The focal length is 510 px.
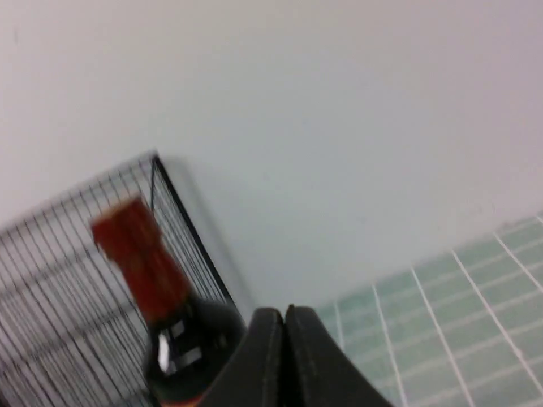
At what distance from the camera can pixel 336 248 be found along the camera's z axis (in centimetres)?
59.1

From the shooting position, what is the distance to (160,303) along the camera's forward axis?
26.3cm

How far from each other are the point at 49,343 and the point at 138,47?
393 mm

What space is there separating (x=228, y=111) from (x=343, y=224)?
17.9 cm

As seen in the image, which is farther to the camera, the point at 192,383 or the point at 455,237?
the point at 455,237

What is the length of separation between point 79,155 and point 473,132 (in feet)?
1.391

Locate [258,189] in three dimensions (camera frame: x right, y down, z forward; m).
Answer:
(-0.015, -0.016, 0.572)

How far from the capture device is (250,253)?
59.8 cm

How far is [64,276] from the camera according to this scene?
24.65 inches

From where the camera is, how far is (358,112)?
53.8cm

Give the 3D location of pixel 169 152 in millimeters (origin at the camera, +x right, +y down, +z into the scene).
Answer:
(-112, -55, 562)

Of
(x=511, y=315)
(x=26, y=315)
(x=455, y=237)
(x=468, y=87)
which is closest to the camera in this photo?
(x=511, y=315)

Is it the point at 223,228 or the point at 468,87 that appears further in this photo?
the point at 223,228

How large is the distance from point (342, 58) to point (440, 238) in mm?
230

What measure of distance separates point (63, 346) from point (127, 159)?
0.888ft

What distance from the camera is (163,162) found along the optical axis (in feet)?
1.858

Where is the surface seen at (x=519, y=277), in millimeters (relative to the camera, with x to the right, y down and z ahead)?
(234, 70, 487)

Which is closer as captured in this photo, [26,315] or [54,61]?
[54,61]

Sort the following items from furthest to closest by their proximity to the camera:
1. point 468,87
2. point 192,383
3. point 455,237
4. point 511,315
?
point 455,237, point 468,87, point 511,315, point 192,383

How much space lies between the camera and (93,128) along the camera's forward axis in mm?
558

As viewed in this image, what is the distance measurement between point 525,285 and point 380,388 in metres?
0.165

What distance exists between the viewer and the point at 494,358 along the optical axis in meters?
0.412

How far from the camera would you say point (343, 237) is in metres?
0.587
